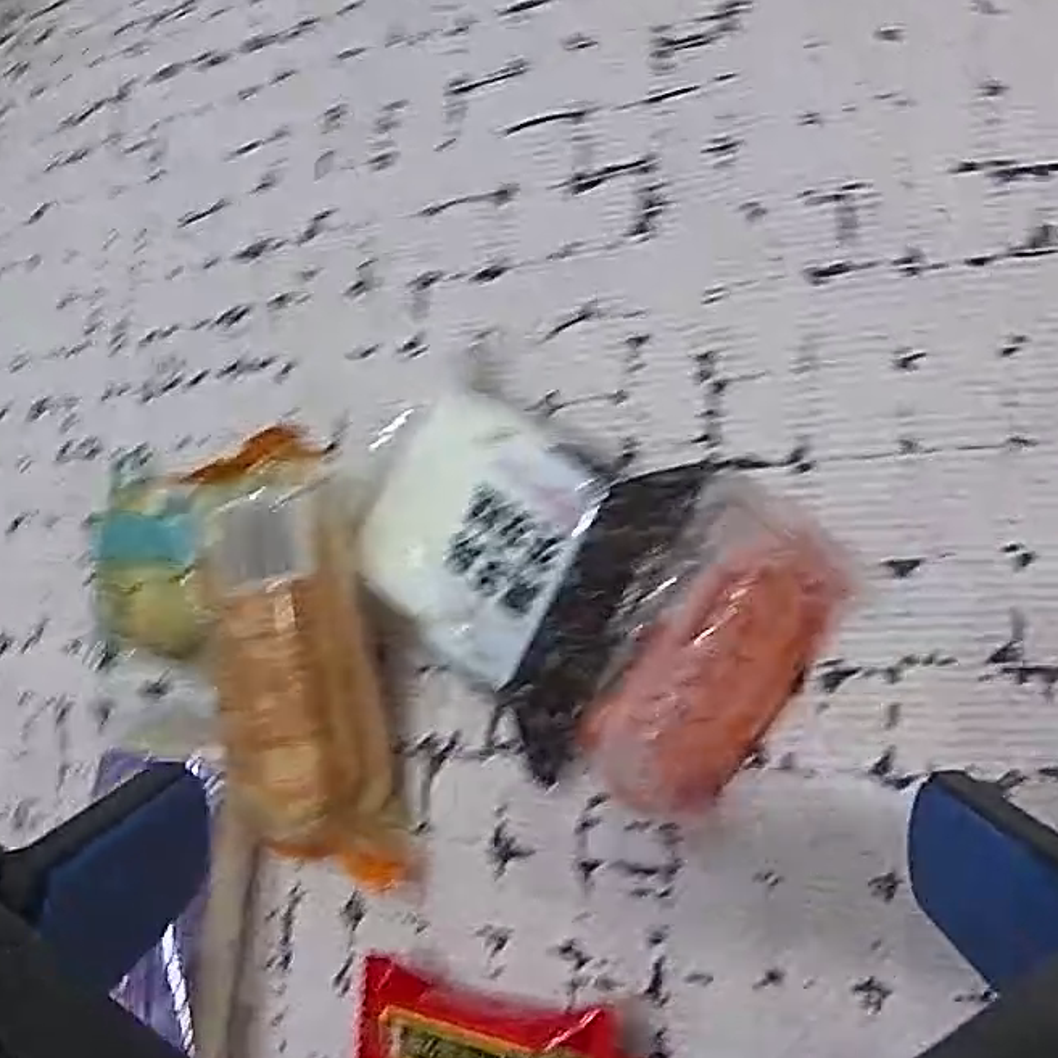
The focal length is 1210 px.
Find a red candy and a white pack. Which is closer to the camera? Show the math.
Red candy: pixel (490, 1050), depth ≈ 21.7 cm
White pack: pixel (474, 543), depth ≈ 24.4 cm
Compare the depths: 21.7 < 24.4
Answer: red candy
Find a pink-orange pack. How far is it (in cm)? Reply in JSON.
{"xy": [723, 672], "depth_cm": 21.1}
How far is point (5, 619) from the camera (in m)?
0.373
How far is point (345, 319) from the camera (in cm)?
31.6
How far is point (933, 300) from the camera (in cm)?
22.5
